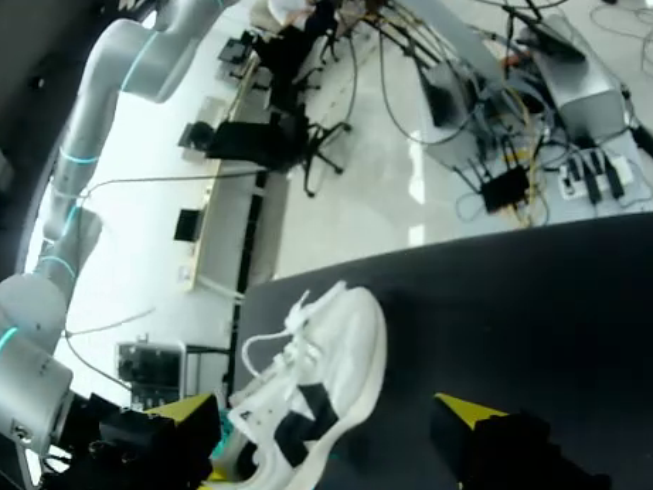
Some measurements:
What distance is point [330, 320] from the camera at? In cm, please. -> approximately 32.3cm
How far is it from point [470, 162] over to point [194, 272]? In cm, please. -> approximately 232.8cm
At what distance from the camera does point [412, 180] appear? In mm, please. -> approximately 1526mm
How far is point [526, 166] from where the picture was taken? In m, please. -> approximately 0.866m
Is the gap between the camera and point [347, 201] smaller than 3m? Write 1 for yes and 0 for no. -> 1
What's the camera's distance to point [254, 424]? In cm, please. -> approximately 25.0cm
